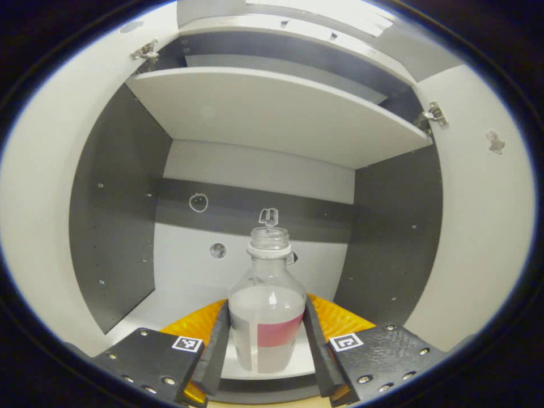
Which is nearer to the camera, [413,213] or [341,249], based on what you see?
[413,213]

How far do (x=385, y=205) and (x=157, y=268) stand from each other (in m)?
0.577

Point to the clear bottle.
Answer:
(267, 317)

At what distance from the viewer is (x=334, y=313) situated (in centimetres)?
10.3

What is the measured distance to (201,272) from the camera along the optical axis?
383 mm

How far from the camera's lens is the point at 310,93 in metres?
0.211

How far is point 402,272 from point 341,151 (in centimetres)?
32.7

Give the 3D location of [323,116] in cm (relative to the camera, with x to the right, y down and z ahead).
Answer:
(8.8, -16.6, 26.3)

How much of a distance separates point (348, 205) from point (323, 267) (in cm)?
19.9

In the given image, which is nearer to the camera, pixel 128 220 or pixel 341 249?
pixel 128 220

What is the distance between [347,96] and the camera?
7.98 inches

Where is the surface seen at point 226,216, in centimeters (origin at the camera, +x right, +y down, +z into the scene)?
(-10.2, 3.3, 40.0)

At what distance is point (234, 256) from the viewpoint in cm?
39.9

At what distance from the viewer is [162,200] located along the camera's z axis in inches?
14.66

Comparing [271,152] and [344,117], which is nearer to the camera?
[344,117]

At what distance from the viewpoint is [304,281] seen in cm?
43.0

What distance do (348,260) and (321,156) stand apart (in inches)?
12.83

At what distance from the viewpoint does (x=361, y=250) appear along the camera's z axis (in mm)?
409
